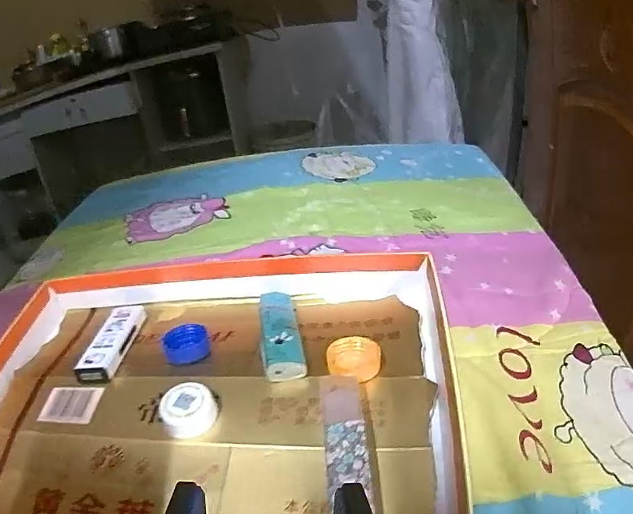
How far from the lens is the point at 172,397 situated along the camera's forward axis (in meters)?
0.245

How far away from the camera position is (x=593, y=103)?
0.733m

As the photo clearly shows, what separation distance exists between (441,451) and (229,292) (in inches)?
7.51

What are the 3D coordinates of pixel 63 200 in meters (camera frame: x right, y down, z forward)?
(-1.064, -0.293, 1.871)

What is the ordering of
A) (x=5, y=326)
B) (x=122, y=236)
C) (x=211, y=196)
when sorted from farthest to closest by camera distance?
(x=211, y=196), (x=122, y=236), (x=5, y=326)

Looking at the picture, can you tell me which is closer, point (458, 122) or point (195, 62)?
point (458, 122)

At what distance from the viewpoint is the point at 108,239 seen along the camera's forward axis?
486 millimetres

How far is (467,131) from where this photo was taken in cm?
169.3

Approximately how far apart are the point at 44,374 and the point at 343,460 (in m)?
0.225

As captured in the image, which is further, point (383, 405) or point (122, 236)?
point (122, 236)

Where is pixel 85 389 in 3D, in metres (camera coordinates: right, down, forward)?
(-0.147, 0.079, 0.273)

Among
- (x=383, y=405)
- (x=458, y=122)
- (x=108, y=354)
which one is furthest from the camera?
(x=458, y=122)

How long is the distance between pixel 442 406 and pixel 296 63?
6.701 ft

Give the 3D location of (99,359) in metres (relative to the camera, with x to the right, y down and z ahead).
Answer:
(-0.138, 0.061, 0.280)

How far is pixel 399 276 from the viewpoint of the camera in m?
0.325

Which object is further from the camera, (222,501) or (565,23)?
(565,23)

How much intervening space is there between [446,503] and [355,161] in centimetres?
45.3

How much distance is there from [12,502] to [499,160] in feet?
5.134

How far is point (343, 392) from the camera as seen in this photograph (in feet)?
0.762

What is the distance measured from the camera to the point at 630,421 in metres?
0.223

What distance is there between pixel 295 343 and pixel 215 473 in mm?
90

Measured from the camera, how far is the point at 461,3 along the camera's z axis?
1.873 m

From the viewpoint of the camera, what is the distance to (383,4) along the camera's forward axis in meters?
1.935
